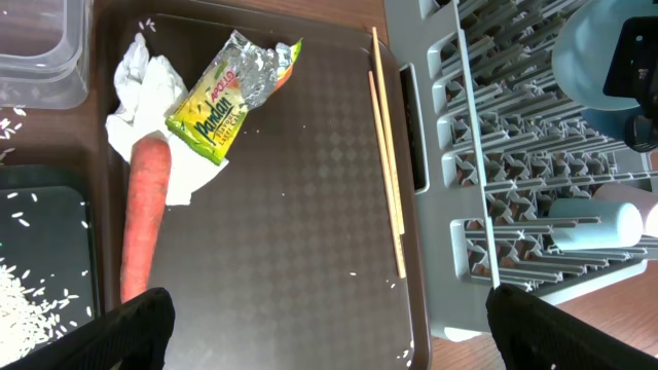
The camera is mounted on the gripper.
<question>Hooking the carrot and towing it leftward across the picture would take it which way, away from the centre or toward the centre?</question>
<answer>away from the centre</answer>
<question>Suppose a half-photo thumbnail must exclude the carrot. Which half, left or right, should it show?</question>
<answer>right</answer>
